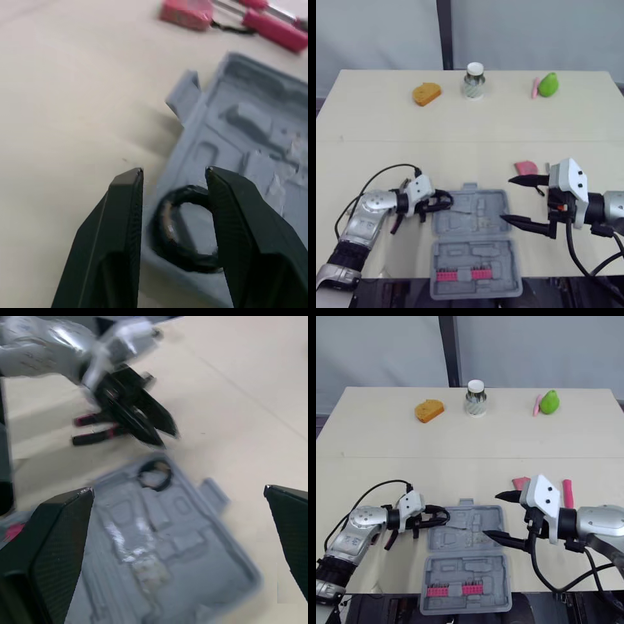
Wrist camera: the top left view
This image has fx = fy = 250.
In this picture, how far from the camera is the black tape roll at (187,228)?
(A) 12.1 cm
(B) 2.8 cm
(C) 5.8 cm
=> (A) 12.1 cm
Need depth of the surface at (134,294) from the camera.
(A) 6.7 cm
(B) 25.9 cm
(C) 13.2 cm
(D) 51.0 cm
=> (A) 6.7 cm
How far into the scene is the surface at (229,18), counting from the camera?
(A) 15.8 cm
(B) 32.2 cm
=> (B) 32.2 cm
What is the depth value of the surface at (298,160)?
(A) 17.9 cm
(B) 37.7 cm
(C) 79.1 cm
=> (A) 17.9 cm
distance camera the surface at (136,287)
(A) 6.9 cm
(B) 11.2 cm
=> (A) 6.9 cm
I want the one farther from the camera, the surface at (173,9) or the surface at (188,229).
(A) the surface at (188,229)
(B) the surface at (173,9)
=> (B) the surface at (173,9)
